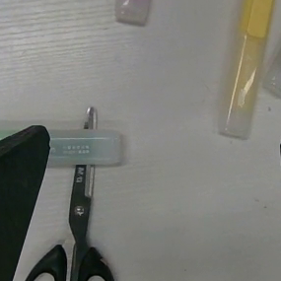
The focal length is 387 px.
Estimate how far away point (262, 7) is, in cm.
28.5
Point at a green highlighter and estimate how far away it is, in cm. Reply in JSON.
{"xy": [86, 146], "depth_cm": 25.6}
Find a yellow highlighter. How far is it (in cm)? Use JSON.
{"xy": [245, 58], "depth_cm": 28.3}
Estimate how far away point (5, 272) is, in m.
0.115
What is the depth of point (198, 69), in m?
0.289
